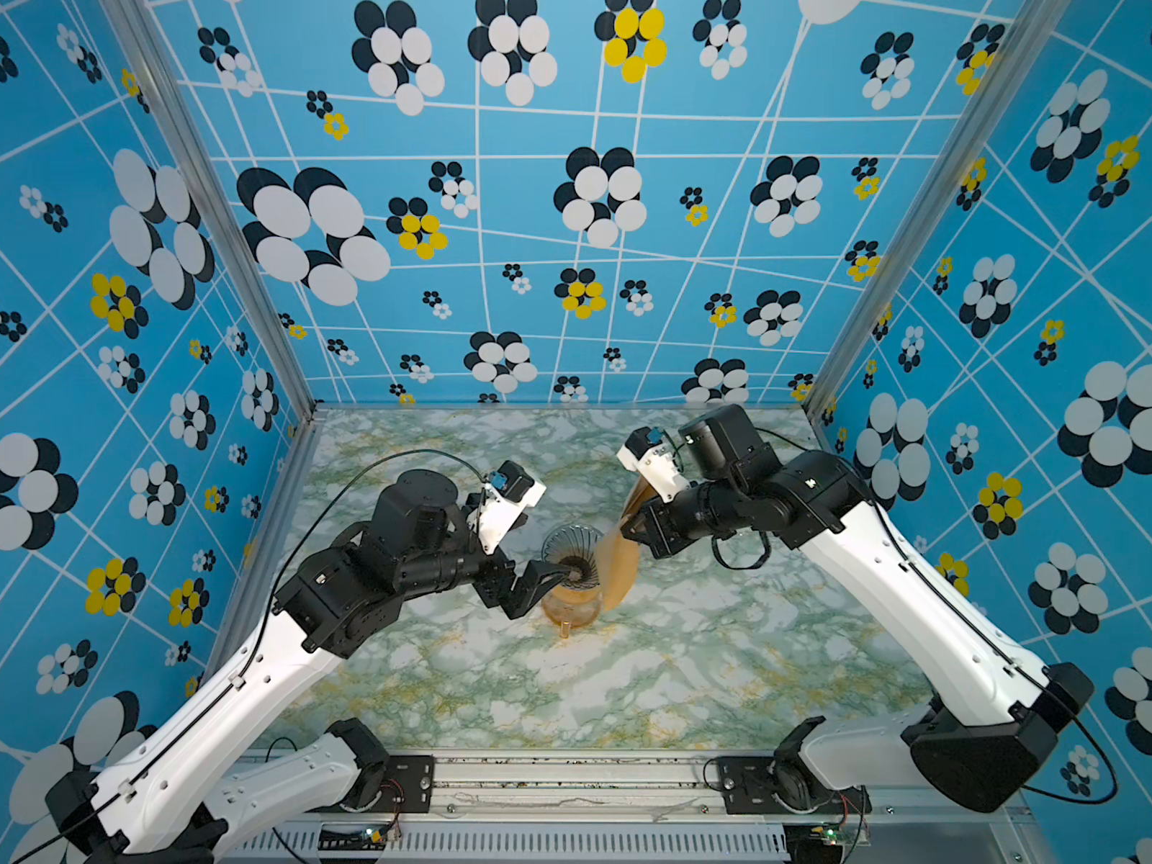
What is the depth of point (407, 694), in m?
0.84
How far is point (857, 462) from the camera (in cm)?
111.4
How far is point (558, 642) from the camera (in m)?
0.89
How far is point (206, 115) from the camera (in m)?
0.81
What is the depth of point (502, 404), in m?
1.28
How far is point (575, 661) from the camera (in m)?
0.86
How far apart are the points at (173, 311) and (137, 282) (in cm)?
8.1
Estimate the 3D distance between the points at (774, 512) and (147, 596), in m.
0.84
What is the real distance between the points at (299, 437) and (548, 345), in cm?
61.7
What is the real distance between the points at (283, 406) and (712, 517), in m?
0.99
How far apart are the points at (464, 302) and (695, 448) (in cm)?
66.8
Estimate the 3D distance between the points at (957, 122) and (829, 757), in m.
0.93
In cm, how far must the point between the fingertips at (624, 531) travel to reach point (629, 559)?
3.6
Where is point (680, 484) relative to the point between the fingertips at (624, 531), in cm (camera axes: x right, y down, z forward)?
5.4, -6.6, -7.0
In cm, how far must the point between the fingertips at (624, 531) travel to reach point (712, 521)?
14.6
